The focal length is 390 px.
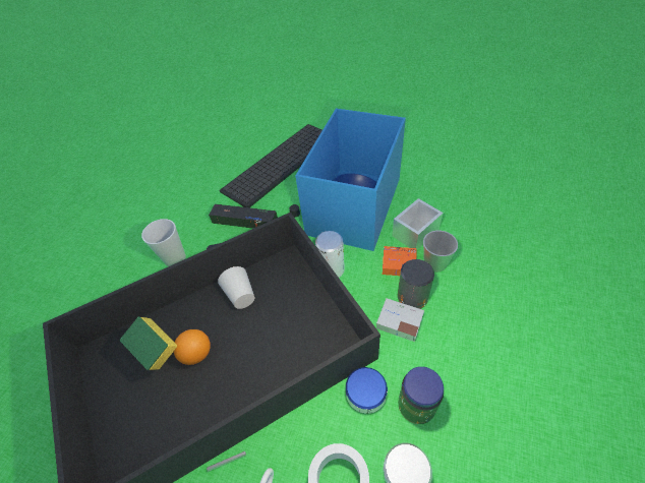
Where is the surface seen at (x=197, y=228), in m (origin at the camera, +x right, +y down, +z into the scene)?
(-0.368, -0.039, 1.156)

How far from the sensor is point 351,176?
1.168 metres

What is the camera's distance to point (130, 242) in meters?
1.139

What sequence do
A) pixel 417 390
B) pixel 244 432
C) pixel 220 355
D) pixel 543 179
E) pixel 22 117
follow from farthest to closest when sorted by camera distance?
pixel 22 117 → pixel 543 179 → pixel 220 355 → pixel 244 432 → pixel 417 390

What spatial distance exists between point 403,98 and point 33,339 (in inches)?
55.74

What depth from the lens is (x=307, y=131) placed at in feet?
4.589

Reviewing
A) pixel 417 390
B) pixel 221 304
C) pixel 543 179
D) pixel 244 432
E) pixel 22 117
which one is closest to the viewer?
pixel 417 390

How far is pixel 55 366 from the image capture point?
790 millimetres

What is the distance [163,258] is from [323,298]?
438mm

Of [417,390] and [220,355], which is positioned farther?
[220,355]

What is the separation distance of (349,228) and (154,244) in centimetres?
49.3

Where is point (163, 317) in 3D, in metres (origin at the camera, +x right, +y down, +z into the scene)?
(-0.393, 0.188, 0.965)

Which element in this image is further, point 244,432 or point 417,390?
point 244,432

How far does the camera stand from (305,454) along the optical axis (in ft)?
2.466

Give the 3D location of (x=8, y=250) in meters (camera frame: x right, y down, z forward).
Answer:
(-0.926, 0.027, 1.154)

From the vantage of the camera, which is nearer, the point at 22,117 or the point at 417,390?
the point at 417,390

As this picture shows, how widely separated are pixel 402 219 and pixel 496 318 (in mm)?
338

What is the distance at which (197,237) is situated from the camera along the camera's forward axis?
3.717 ft

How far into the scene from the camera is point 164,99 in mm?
1653

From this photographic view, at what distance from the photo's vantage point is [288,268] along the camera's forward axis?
3.389 ft

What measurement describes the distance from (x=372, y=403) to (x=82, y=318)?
2.174 feet

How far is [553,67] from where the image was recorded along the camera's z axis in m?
1.588

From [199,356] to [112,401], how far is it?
0.690ft
